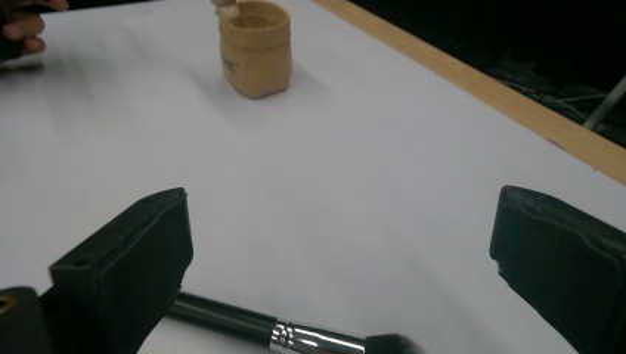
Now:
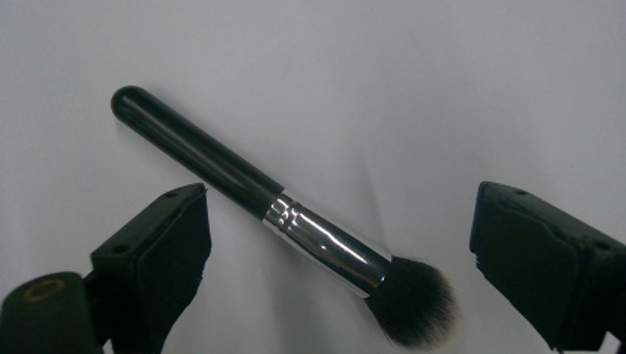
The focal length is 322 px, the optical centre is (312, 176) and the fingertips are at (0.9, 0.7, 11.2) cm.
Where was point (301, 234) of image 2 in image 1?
[298, 343]
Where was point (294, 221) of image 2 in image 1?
[291, 335]
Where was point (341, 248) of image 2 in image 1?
[328, 341]
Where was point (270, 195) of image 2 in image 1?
[270, 324]
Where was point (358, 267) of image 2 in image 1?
[343, 351]
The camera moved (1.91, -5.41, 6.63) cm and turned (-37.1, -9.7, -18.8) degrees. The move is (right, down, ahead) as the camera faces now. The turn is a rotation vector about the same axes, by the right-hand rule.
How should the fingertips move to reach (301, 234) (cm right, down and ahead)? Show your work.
In image 1: (298, 343)
Lens distortion: small
With the camera's turn undone = (298, 343) rotated by (37.1, 9.7, 18.8) degrees = (337, 121)
Parallax in y = 121 - 234 = -113 px
Pixels from centre = 121 - 176 = -55 px
Depth = (focal length * move down - pixels from centre * move ahead) / parallax = (322 * (-5.41) - (-55) * 6.63) / (-113) = (-1742.02 - (-364.65)) / (-113) = -1377.37 / (-113) = 12.2 cm
Right of the camera = (x - centre x) * depth / focal length = (301 - 312) * 12.2 / 322 = -0.4 cm
Down from the camera = (y - centre y) * depth / focal length = (234 - 176) * 12.2 / 322 = 2.2 cm
From the fingertips = (right, down, depth) - fingertips = (-0.4, 2.2, 12.2) - (0.9, 0.7, 11.2) = (-1.3, 1.5, 1.0) cm
Between the fingers? maybe
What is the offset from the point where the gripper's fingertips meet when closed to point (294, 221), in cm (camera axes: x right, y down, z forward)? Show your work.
In image 1: (291, 335)
Lens distortion: small
With the camera's turn undone = (291, 335) rotated by (37.1, 9.7, 18.8) degrees = (333, 112)
Parallax in y = 112 - 221 = -109 px
Pixels from centre = 112 - 176 = -64 px
Depth = (focal length * move down - pixels from centre * move ahead) / parallax = (322 * (-5.41) - (-64) * 6.63) / (-109) = (-1742.02 - (-424.32)) / (-109) = -1317.7 / (-109) = 12.1 cm
Right of the camera = (x - centre x) * depth / focal length = (294 - 312) * 12.1 / 322 = -0.7 cm
Down from the camera = (y - centre y) * depth / focal length = (221 - 176) * 12.1 / 322 = 1.7 cm
From the fingertips = (right, down, depth) - fingertips = (-0.7, 1.7, 12.1) - (0.9, 0.7, 11.2) = (-1.6, 1.0, 0.9) cm
Between the fingers? maybe
